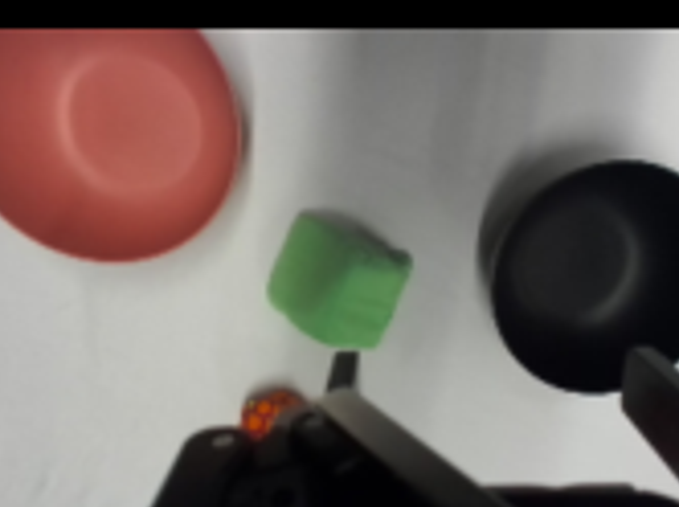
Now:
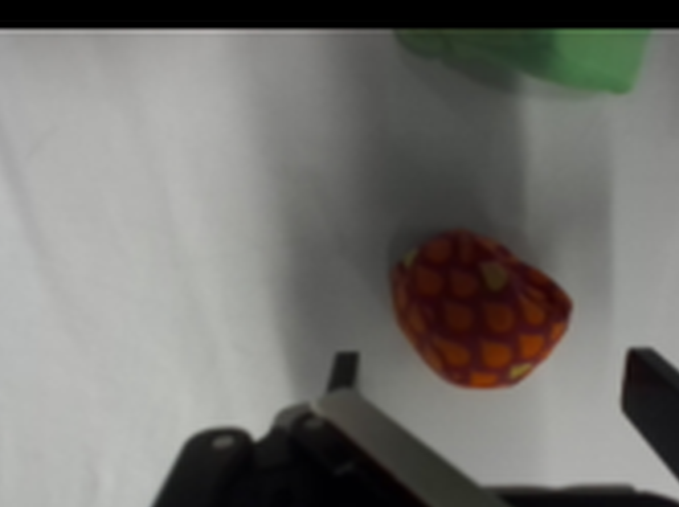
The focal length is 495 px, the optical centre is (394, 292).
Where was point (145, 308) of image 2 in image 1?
[104, 391]
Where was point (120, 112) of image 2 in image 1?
[120, 298]
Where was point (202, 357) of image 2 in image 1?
[130, 422]
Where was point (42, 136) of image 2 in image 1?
[74, 300]
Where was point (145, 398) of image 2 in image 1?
[90, 438]
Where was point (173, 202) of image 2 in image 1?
[136, 344]
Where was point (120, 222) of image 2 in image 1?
[104, 347]
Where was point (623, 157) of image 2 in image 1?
[371, 370]
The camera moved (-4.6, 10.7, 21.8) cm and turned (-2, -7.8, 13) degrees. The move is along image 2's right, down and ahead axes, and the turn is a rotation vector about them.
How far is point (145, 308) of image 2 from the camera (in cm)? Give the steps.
Same point in image 1: (104, 391)
Lens distortion: small
Corrected for the turn = (104, 391) rotated by (2, 7.8, -13) degrees = (215, 419)
Disparity in y = 419 − 308 = 111 px
Pixels from centre = 419 − 292 = 127 px
Depth = (focal length × move down − pixels from centre × move ahead) ÷ disparity = (495 × 10.7 − 127 × 21.8) ÷ 111 = (5296.5 − 2768.6) ÷ 111 = 2527.9 ÷ 111 = 22.8 cm
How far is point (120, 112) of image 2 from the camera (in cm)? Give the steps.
Same point in image 1: (120, 298)
Lens distortion: small
Corrected for the turn = (120, 298) rotated by (2, 7.8, -13) degrees = (208, 331)
Disparity in y = 331 − 112 = 219 px
Pixels from centre = 331 − 292 = 39 px
Depth = (focal length × move down − pixels from centre × move ahead) ÷ disparity = (495 × 10.7 − 39 × 21.8) ÷ 219 = (5296.5 − 850.2) ÷ 219 = 4446.3 ÷ 219 = 20.3 cm
